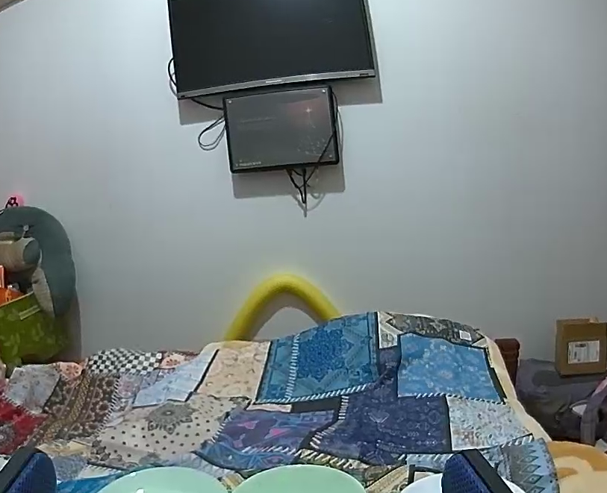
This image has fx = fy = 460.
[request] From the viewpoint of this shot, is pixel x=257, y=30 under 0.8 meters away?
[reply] no
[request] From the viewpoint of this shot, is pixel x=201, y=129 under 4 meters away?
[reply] yes
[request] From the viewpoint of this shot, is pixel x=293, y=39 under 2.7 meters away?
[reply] yes
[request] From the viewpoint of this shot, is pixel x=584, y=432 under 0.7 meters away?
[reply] no
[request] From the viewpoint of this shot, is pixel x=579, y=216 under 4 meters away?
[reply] yes
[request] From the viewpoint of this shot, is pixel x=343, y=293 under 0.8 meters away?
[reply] no
